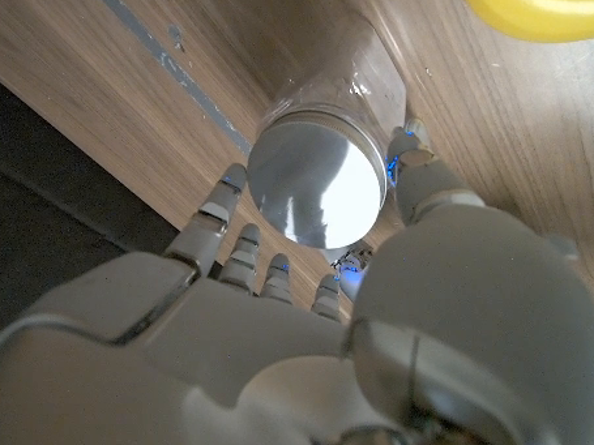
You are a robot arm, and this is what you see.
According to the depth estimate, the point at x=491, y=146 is 264 mm from the camera.
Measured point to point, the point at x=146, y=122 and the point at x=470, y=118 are 333 mm apart.
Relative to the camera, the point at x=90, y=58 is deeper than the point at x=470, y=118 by 39 mm.
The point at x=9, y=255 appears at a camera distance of 346 mm.
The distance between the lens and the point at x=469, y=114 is 248 mm.
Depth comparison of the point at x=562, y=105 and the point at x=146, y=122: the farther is the point at x=146, y=122.
